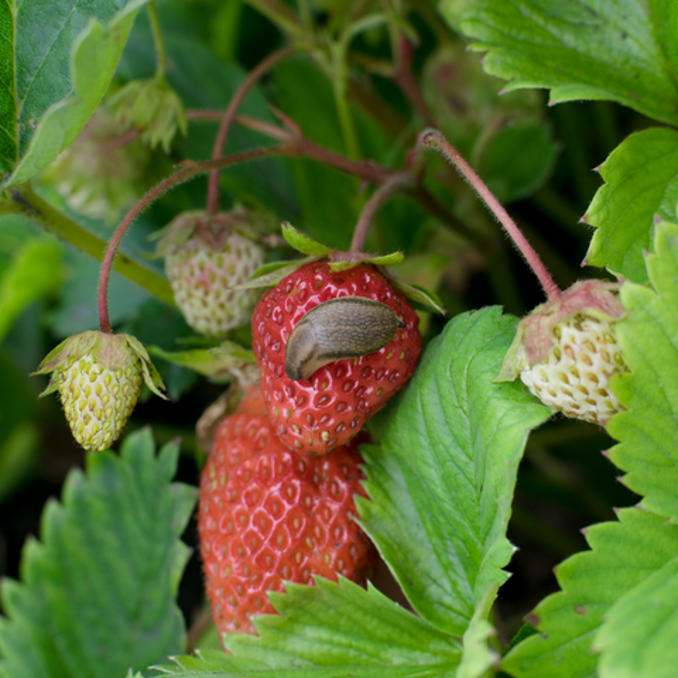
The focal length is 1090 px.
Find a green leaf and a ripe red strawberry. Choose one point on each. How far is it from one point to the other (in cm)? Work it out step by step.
Green leaf: pixel (451, 471), depth ≈ 17.1 cm
Ripe red strawberry: pixel (274, 517), depth ≈ 18.2 cm
Difference in the image plane ≈ 3.0 cm
Depth difference = 18.2 − 17.1 = 1.1 cm
Distance = √(difference in the image plane² + depth difference²) = √(3.0² + 1.1²) = 3.2 cm
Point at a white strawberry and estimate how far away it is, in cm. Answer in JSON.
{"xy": [571, 352], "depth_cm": 15.2}
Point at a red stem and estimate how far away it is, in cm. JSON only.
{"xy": [154, 197], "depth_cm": 17.9}
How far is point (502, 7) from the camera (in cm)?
18.5
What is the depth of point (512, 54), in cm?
18.0
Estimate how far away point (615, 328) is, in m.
0.149
